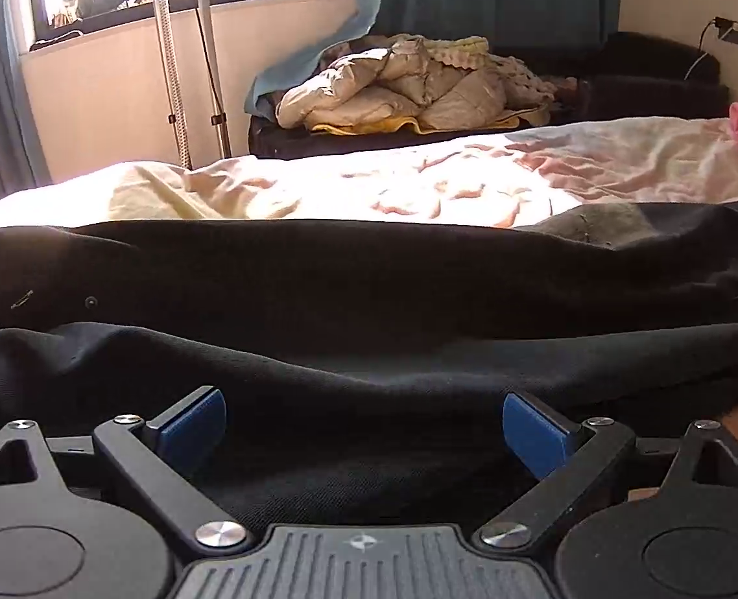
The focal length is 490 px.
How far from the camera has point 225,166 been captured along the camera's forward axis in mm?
513

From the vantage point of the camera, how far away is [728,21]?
43.76 inches

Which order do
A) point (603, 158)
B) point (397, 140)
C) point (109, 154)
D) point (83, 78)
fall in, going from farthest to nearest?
1. point (109, 154)
2. point (83, 78)
3. point (397, 140)
4. point (603, 158)

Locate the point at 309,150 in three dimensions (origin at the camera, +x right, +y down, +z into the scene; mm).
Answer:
(-154, -383, 1201)

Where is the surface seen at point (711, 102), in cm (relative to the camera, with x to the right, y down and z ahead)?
(110.6, -61.6, 117.8)

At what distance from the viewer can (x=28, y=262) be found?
0.252m

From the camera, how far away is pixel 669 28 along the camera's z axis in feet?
4.704

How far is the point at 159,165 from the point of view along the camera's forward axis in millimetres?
499

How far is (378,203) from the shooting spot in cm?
49.5

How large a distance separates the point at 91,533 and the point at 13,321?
262 mm

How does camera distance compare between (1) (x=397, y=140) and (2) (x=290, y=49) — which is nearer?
(1) (x=397, y=140)

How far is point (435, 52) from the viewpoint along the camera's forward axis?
48.80 inches

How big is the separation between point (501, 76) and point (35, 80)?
1597 millimetres

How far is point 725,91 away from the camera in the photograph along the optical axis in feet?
3.935

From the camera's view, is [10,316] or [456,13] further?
[456,13]

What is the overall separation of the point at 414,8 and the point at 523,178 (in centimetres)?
126.6

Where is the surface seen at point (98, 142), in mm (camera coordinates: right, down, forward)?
(-977, -558, 1492)

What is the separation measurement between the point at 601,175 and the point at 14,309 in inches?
26.18

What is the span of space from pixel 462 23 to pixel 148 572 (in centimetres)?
187.0

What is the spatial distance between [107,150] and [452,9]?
135.8 centimetres

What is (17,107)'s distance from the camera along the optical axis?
125.2cm

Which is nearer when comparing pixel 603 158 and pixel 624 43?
pixel 603 158

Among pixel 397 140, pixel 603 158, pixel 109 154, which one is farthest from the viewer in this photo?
pixel 109 154
